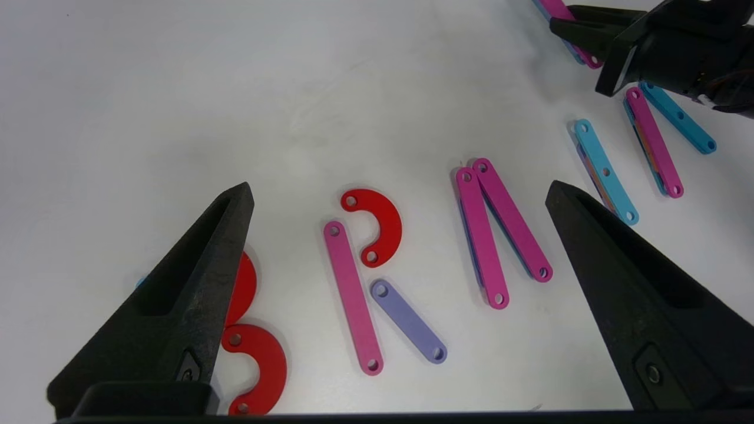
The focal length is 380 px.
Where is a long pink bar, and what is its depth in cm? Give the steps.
Position in the image: (501, 202)
Endpoints: (477, 160), (546, 281)
Apparent span = √((546 - 477)² + (281 - 160)²) = 139 px
Physical span ≈ 12.9 cm
Distance from the camera = focal length · physical span / apparent span = 380 · 12.9 / 139 = 35.3 cm
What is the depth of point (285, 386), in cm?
29.3
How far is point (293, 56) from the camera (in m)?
0.343
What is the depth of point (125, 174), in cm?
29.4
